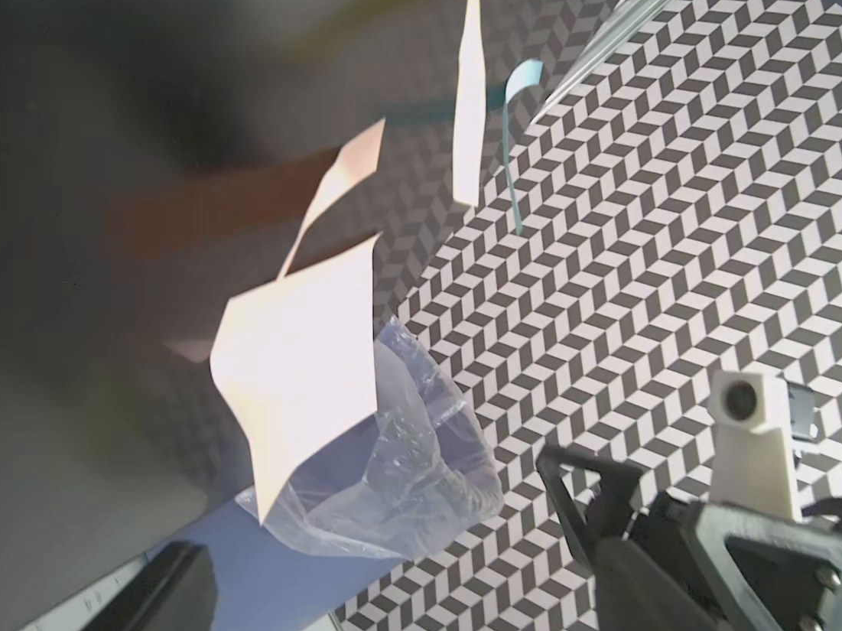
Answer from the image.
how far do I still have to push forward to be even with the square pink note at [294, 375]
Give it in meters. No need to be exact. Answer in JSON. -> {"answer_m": 0.08}
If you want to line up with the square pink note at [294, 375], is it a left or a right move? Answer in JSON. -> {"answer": "left"}
